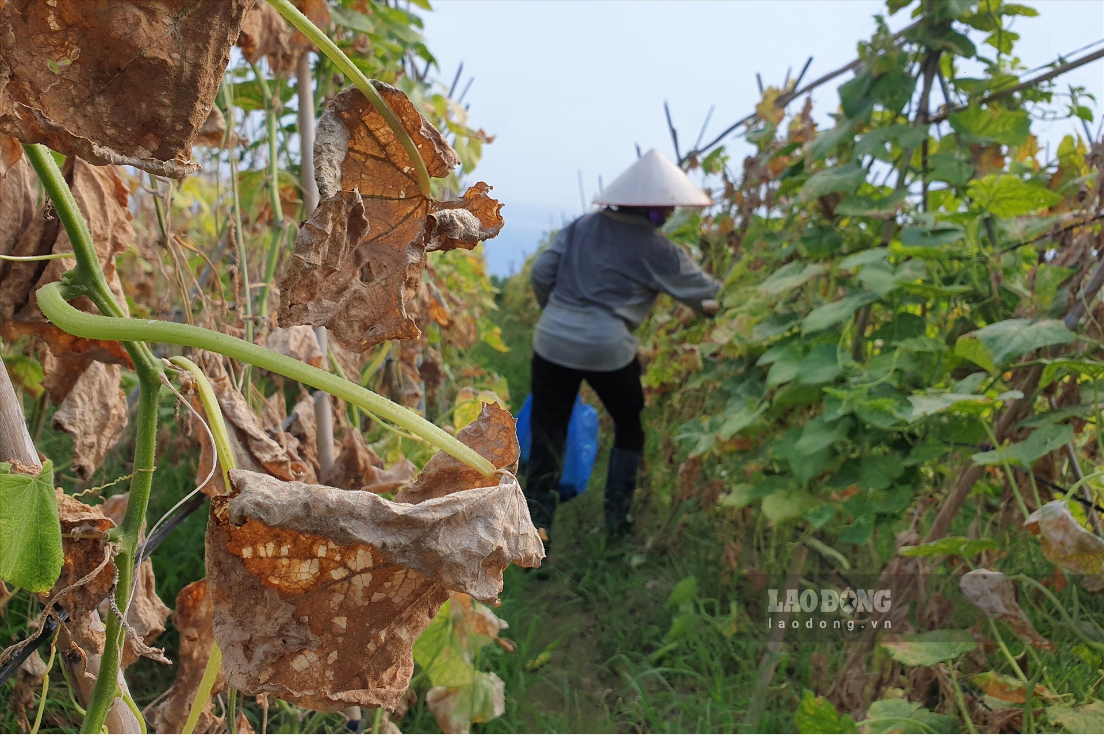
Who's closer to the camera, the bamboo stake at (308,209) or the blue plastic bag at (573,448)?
The bamboo stake, it seems.
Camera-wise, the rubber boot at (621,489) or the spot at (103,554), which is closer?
The spot at (103,554) is nearer the lens.
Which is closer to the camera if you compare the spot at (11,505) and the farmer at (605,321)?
The spot at (11,505) is nearer the lens.
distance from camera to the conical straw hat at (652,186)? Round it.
Around 331 centimetres.
